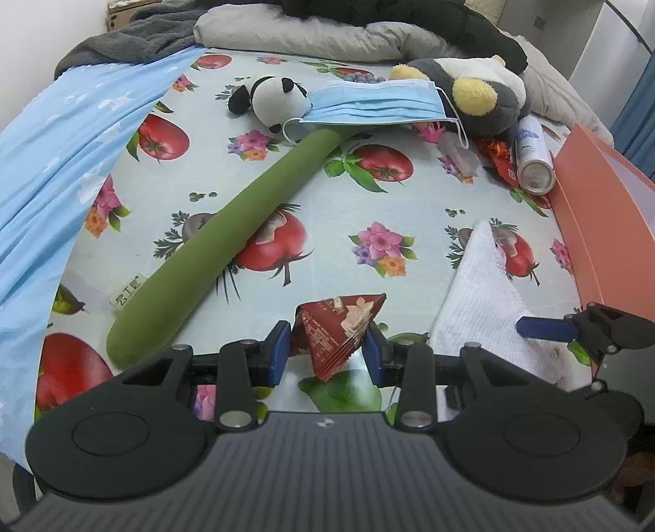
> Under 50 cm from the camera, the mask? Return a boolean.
True
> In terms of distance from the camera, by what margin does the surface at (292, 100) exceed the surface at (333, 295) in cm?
7.0 cm, approximately.
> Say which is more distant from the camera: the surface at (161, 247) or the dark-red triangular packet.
It's the surface at (161, 247).
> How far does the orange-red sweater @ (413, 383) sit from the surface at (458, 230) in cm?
I can't see the orange-red sweater here.
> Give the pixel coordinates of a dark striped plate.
I can't answer that: there isn't a dark striped plate in the photo.
